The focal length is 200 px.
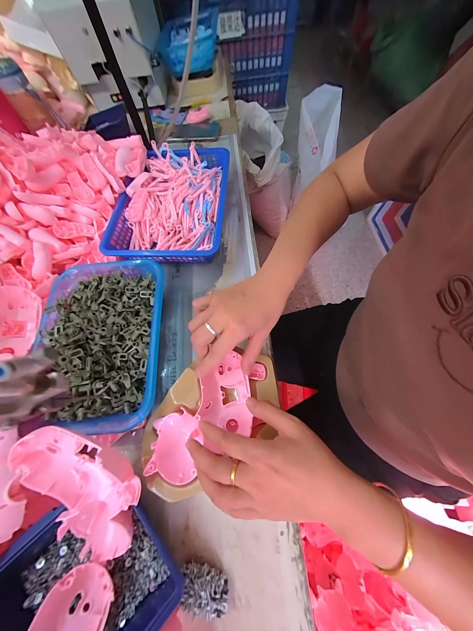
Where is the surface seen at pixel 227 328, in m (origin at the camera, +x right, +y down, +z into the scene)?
(-0.009, 0.014, 0.222)

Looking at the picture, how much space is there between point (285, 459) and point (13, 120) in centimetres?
91.4

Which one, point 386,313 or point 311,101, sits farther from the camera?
point 311,101

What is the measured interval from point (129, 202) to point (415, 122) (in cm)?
43.0

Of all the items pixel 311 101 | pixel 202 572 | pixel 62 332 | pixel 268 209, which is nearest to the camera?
pixel 202 572

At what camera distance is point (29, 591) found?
21.0 centimetres

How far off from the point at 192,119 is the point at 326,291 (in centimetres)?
94.4

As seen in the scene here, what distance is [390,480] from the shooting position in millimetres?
352

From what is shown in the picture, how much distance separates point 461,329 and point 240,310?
0.607 ft

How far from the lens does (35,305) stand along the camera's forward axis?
311 millimetres

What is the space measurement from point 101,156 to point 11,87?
1.233 feet

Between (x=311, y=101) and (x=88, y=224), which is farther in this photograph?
(x=311, y=101)

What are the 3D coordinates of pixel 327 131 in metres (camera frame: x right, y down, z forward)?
(0.341, -0.694, 0.762)

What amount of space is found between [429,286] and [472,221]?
0.053 meters

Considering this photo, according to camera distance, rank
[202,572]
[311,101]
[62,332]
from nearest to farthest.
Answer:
[202,572], [62,332], [311,101]

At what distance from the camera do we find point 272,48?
2.850ft

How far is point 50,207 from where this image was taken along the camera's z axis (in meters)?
0.361

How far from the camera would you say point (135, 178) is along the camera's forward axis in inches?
15.77

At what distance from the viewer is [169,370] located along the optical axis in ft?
1.071

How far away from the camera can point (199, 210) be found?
1.336 feet

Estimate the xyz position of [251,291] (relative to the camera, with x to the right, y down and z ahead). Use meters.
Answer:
(0.018, -0.028, 0.237)

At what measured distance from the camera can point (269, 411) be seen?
227mm

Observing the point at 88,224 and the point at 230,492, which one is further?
the point at 88,224
